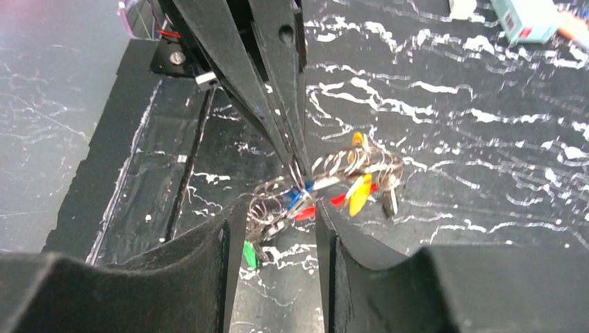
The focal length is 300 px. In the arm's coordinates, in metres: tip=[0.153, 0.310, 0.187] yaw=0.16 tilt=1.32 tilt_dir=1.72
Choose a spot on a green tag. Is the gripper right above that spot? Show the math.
Green tag: at (250, 256)
Where the gripper would land: (281, 260)
Offset right in the picture ≈ -0.031 m
Offset up in the picture ≈ 0.003 m
Picture right, in the arm's axes = (cos(yaw), sin(yaw)) = (cos(0.16), sin(0.16)) = (0.987, 0.159)
Picture up, in the arm's axes = (-sin(yaw), cos(yaw)) = (-0.159, 0.987)
Move = offset right × picture right + offset up × picture up = -0.031 × (0.987, 0.159) + 0.003 × (-0.159, 0.987) = (-0.031, -0.002) m
Target = tip + move = (0.153, 0.310) + (-0.031, -0.002) = (0.122, 0.308) m
Length of the move = √((-0.031)² + (-0.002)²) = 0.031 m
Lined up (within 0.02 m)? 0.031 ≥ 0.02, so no
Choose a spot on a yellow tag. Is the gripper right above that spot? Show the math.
Yellow tag: at (360, 194)
Where the gripper would land: (281, 260)
Offset right in the picture ≈ 0.052 m
Offset up in the picture ≈ 0.022 m
Picture right, in the arm's axes = (cos(yaw), sin(yaw)) = (cos(0.16), sin(0.16)) = (0.987, 0.159)
Picture up, in the arm's axes = (-sin(yaw), cos(yaw)) = (-0.159, 0.987)
Move = offset right × picture right + offset up × picture up = 0.052 × (0.987, 0.159) + 0.022 × (-0.159, 0.987) = (0.048, 0.030) m
Target = tip + move = (0.153, 0.310) + (0.048, 0.030) = (0.201, 0.340) m
Length of the move = √(0.048² + 0.030²) = 0.057 m
Lined up (within 0.02 m)? 0.057 ≥ 0.02, so no
